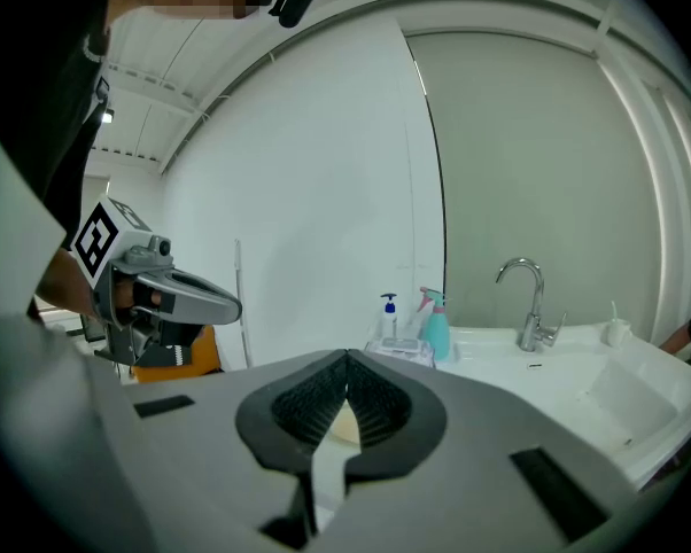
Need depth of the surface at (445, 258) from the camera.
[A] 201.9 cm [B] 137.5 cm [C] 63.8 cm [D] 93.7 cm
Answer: [C] 63.8 cm
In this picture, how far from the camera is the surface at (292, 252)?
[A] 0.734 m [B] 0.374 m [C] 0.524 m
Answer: [A] 0.734 m
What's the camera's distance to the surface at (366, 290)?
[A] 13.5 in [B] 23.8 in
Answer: [B] 23.8 in
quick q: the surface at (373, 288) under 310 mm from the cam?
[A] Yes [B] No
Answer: [B] No
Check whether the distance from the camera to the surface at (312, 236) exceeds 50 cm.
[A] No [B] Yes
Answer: [B] Yes
